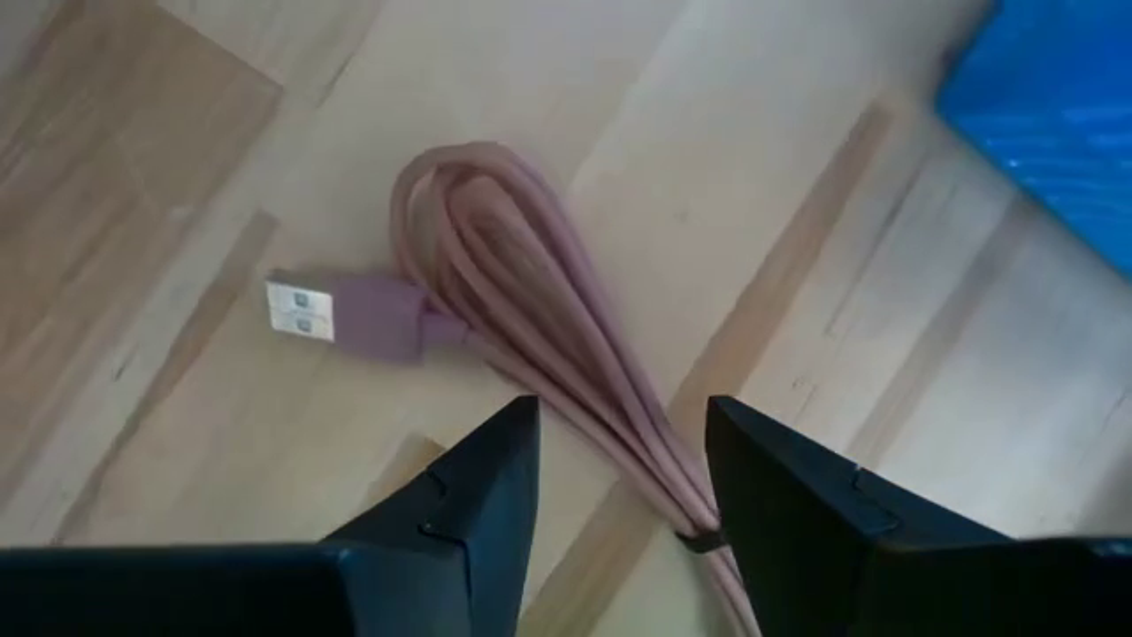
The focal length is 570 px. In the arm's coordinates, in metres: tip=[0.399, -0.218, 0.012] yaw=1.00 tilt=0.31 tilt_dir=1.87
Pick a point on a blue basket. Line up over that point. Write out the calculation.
Blue basket: at (1035, 96)
Spot straight below the gripper: (614, 399)
Gap right in the image ≈ 0.072 m
Gap up in the image ≈ 0.060 m
Image right, in the arm's axes = (cos(yaw), sin(yaw)) = (cos(1.00), sin(1.00)) = (0.540, 0.841)
Image up, in the arm's axes = (-sin(yaw), cos(yaw)) = (-0.841, 0.540)
Move = gap right · image right + gap up · image up = 0.072 · (0.540, 0.841) + 0.060 · (-0.841, 0.540) = (-0.012, 0.093) m
New position = tip + move = (0.399, -0.218) + (-0.012, 0.093) = (0.387, -0.125) m
Distance to move = √((-0.012)² + 0.093²) = 0.094 m
Already lined up (within 0.02 m)? 0.094 ≥ 0.02, so no
